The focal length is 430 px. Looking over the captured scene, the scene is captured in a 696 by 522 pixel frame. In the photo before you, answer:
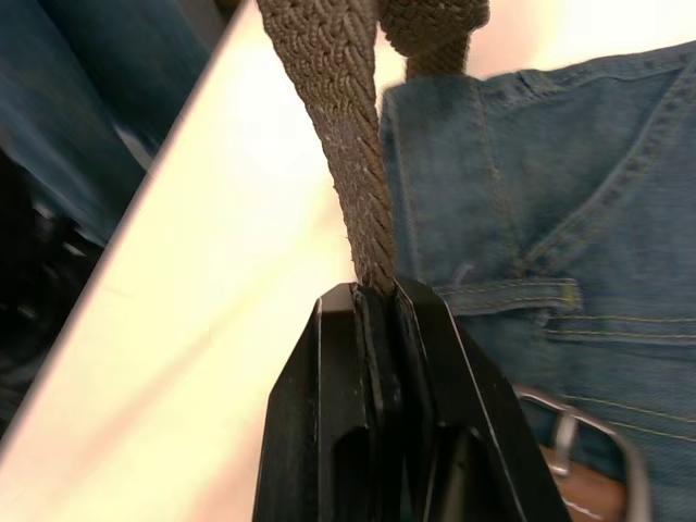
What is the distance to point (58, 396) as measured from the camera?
0.20m

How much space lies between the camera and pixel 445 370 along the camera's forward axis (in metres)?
0.06

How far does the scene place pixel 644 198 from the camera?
0.570 feet

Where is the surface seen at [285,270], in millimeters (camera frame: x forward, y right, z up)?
(204, -29, -6)

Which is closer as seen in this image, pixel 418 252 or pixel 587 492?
pixel 587 492

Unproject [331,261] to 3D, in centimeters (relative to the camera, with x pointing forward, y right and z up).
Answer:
(20.0, -0.7, -0.2)

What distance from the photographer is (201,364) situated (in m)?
0.19

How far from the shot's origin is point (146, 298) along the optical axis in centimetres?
21.3

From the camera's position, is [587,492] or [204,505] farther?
[204,505]

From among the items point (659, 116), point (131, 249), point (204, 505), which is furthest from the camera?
point (131, 249)

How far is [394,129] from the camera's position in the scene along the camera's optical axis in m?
0.21

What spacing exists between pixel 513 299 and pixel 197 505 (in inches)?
5.54

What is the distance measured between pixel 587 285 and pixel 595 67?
0.421 feet

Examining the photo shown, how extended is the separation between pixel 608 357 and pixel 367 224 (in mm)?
115

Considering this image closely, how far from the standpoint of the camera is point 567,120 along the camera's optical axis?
0.20m

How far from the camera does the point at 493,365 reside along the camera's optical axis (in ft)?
0.21

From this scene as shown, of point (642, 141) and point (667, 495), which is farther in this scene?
point (642, 141)

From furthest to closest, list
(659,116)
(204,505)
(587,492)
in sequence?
(659,116) → (204,505) → (587,492)

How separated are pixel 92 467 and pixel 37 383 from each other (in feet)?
0.18

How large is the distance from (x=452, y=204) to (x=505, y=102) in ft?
0.21

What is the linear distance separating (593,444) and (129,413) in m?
0.18

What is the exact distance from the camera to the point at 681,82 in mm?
200

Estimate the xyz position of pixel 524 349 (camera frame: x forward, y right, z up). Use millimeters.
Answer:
(148, 63, -32)
